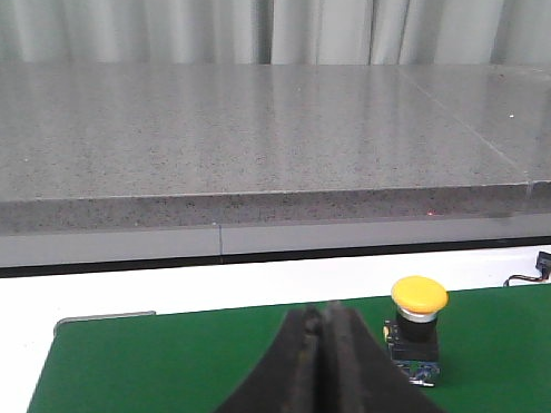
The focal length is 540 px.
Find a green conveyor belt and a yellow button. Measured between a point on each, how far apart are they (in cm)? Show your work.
Green conveyor belt: pixel (540, 352), depth ~ 42.9 cm
Yellow button: pixel (416, 294), depth ~ 38.1 cm
Offset across the image ~ 11.7 cm
Depth offset = 42.9 - 38.1 = 4.8 cm
Total distance = sqrt(offset across the image**2 + depth offset**2) = sqrt(11.7**2 + 4.8**2) = 12.6 cm
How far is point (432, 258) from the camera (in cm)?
67.6
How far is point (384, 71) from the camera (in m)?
1.155
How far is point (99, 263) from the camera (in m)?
0.631
